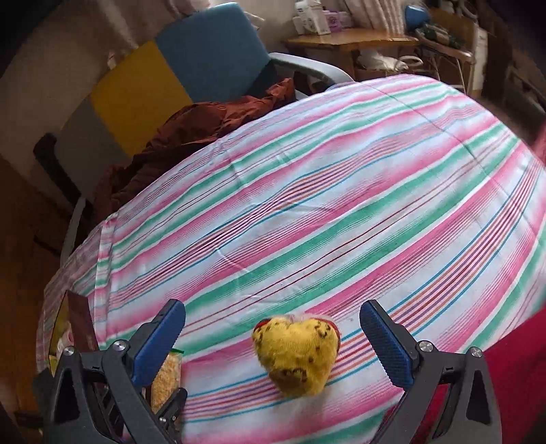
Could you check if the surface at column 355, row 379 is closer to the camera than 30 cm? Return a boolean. true
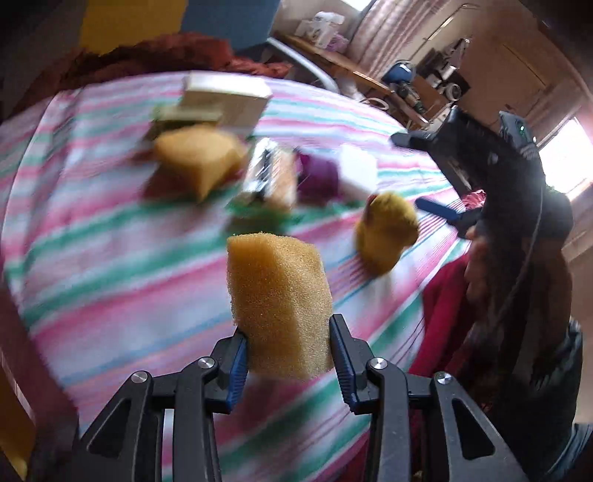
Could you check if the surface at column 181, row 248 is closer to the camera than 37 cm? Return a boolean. true
